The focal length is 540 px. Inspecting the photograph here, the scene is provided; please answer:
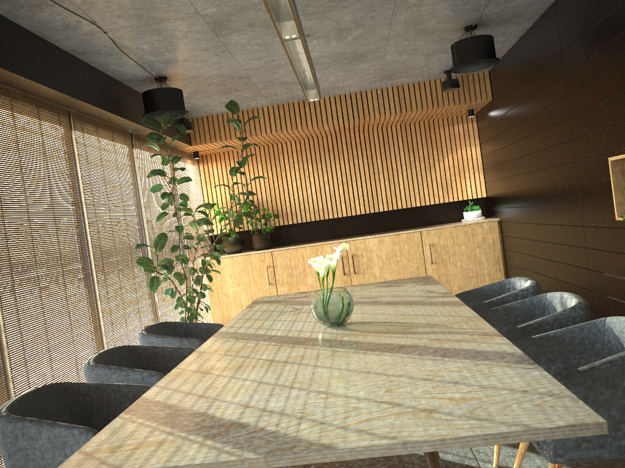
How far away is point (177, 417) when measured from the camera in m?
2.24

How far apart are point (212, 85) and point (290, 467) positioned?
15.5 feet

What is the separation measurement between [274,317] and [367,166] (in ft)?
18.1

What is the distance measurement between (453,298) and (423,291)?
1.79 ft

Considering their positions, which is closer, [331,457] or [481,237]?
[331,457]

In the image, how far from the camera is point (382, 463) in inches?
141

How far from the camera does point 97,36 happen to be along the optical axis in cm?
470

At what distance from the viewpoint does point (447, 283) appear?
8.73 metres

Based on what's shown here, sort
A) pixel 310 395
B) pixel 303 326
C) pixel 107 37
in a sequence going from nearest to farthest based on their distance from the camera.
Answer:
1. pixel 310 395
2. pixel 303 326
3. pixel 107 37

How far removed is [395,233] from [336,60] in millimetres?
3292

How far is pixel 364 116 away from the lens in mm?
8290

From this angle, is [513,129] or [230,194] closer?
[513,129]

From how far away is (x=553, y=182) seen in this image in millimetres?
6081

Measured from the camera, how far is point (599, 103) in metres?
4.75

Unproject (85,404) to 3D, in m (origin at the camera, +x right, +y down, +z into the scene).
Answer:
(-1.33, 1.00, 3.17)

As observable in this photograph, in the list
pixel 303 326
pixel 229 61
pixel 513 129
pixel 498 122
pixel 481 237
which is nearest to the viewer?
pixel 303 326

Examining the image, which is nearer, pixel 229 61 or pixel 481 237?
pixel 229 61

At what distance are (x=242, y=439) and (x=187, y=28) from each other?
394 cm

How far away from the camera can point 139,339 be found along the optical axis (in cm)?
444

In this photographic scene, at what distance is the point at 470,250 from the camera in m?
8.69

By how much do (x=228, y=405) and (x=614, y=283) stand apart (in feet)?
13.4

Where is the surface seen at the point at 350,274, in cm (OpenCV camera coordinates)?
(62, 67, 889)

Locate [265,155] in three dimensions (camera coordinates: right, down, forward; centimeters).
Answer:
(-82, -138, 951)
